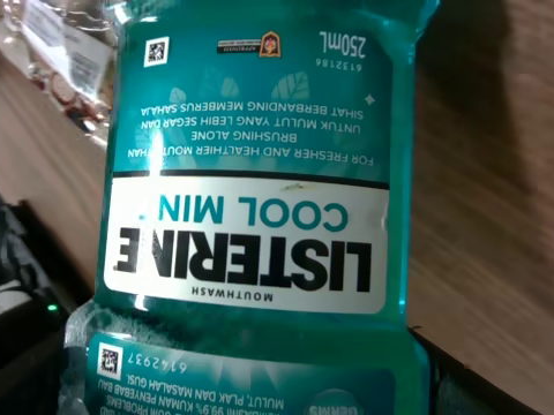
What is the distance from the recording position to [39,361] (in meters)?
0.067

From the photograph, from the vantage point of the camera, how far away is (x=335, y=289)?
7.1cm

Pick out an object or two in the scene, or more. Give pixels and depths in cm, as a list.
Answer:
- teal Listerine mouthwash bottle (254,208): 6.9 cm

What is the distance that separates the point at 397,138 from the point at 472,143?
0.138ft

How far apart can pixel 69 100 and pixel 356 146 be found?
0.681ft

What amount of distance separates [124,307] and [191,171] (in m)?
0.030

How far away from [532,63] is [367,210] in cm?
5.9

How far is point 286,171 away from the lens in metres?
0.070

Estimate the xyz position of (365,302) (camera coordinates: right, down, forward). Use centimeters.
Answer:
(1.6, 1.8, 7.2)

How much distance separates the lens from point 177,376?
6.5 cm

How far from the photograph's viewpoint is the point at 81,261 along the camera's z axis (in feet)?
1.129

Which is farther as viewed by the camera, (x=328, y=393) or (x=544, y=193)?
(x=544, y=193)

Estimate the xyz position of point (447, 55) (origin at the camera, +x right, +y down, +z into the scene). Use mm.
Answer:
(45, -40, 104)

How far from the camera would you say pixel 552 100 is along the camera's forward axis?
9.4 cm

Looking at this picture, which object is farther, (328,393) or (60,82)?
(60,82)

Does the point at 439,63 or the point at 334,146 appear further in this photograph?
the point at 439,63

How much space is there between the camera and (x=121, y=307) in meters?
0.072

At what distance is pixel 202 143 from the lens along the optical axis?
0.070 m
